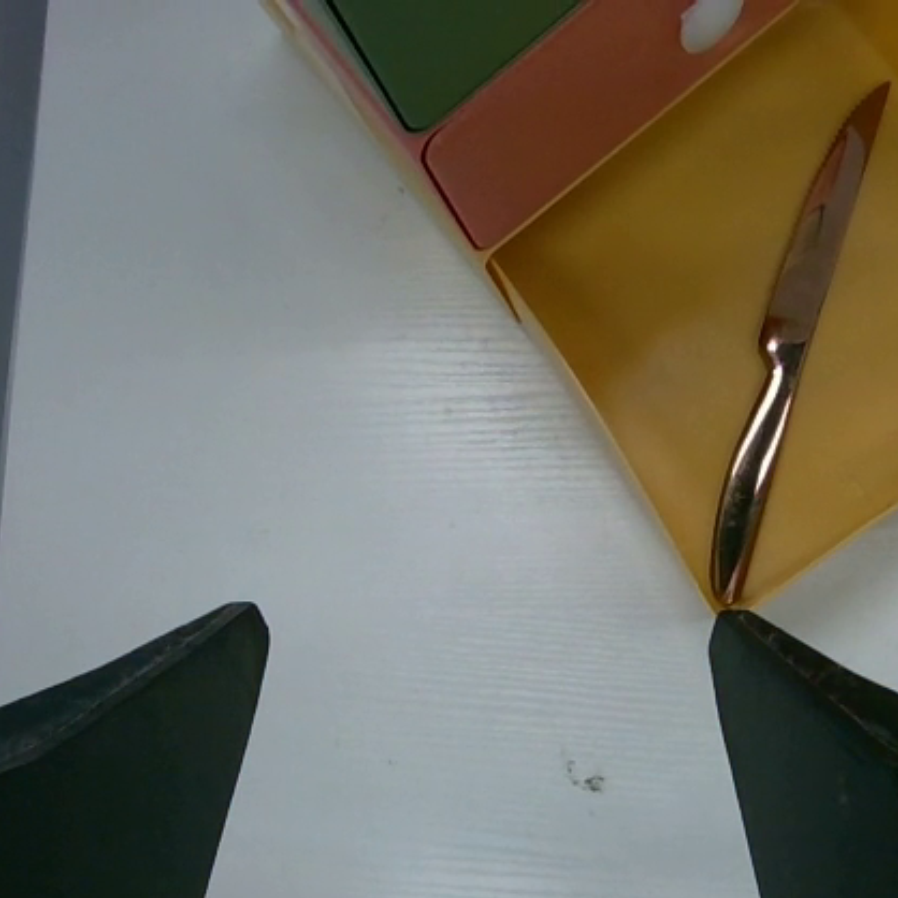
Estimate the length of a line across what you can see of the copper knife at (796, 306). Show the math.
Physical size ≈ 20.4 cm
Edges: (713, 589), (855, 109)
Size in pixels = √((855 − 713)² + (589 − 109)²) = 501 px
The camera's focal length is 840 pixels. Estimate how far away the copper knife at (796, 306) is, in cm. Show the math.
Distance from the camera = focal length × physical size ÷ size in pixels = 840 × 20.4 ÷ 501 = 34.2 cm
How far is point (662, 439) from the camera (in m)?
0.340
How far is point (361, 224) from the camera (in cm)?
38.1
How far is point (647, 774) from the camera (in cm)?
32.9
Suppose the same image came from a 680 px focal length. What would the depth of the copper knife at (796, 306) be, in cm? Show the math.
Distance from the camera = focal length × physical size ÷ size in pixels = 680 × 20.4 ÷ 501 = 27.7 cm
